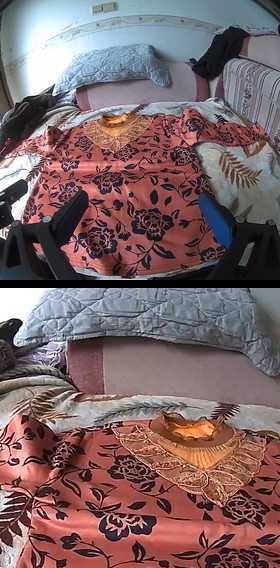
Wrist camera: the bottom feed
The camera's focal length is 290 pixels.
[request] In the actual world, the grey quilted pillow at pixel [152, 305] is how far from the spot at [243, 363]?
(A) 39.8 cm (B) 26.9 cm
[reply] B
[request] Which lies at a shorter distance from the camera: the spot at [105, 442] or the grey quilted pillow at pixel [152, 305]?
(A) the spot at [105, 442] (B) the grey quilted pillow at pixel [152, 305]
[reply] A
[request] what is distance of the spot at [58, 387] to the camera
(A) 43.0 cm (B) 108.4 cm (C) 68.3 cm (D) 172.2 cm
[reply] C
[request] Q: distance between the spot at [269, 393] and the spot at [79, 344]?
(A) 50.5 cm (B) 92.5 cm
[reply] A
